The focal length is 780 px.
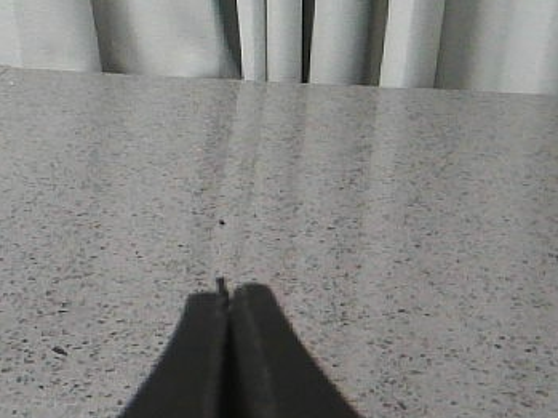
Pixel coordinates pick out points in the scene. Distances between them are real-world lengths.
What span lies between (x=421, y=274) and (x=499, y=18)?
0.338 m

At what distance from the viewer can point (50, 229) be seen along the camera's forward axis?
1.198ft

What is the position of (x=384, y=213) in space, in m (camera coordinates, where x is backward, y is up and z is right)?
(-0.407, -0.002, 0.054)

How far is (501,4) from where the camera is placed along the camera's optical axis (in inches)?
24.17

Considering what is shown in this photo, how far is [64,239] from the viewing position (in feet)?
1.176

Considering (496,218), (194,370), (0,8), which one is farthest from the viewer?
(0,8)

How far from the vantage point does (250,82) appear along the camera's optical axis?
1.946 ft

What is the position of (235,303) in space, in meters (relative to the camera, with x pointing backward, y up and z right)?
(-0.108, -0.013, -0.006)

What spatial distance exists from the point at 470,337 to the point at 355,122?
244mm

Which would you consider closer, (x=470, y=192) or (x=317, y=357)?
(x=317, y=357)

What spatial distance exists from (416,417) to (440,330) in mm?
53

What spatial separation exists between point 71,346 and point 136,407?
0.216 metres

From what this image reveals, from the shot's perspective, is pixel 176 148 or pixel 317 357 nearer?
pixel 317 357

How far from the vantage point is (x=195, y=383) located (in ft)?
0.286

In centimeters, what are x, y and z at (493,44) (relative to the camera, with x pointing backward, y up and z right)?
(-62.9, 13.2, 17.1)

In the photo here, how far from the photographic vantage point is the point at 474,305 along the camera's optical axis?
33.4cm

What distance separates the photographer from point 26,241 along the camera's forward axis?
1.162 feet

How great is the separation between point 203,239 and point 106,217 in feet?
0.170

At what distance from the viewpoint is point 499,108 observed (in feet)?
1.896

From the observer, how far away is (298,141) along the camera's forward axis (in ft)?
1.610

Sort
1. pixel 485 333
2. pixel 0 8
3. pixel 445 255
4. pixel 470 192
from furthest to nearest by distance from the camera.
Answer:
pixel 0 8
pixel 470 192
pixel 445 255
pixel 485 333

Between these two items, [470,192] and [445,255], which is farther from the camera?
[470,192]

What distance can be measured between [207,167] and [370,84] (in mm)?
251
